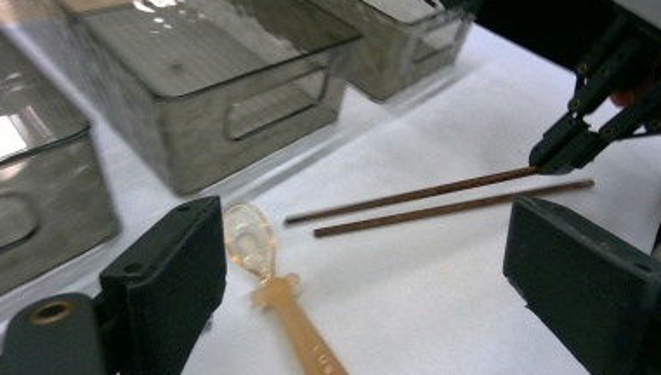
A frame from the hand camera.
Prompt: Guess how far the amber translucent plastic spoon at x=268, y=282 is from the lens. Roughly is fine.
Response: 0.20 metres.

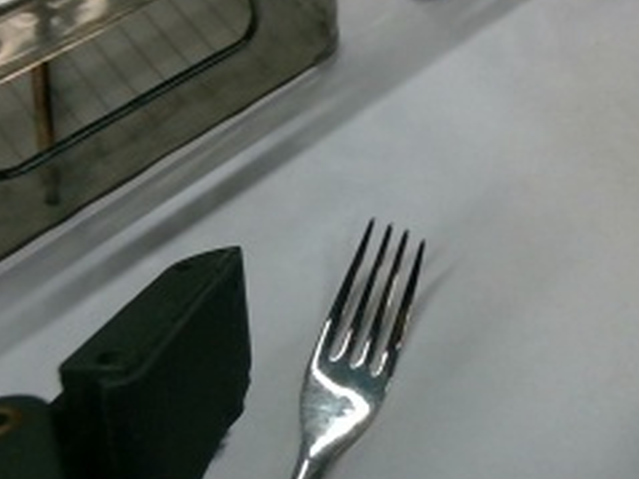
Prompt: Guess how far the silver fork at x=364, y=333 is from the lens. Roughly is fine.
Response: 0.17 metres.

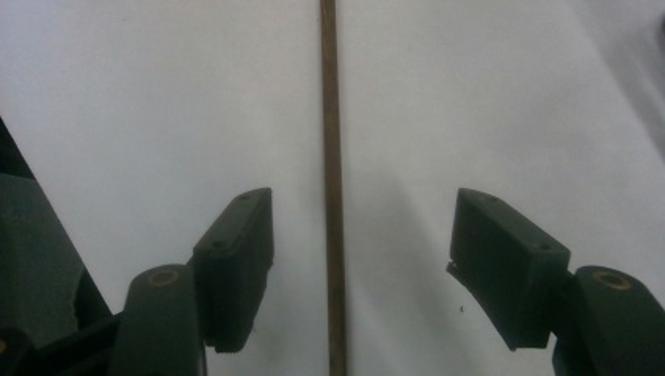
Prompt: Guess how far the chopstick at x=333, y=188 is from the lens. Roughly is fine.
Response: 0.13 metres.

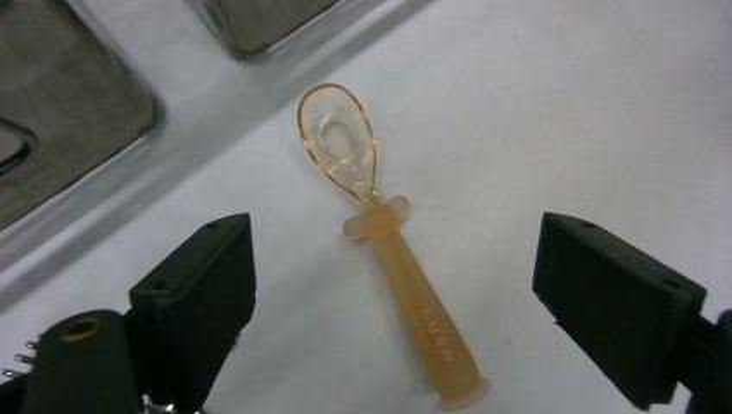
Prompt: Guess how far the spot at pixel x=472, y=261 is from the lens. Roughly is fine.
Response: 0.16 metres.

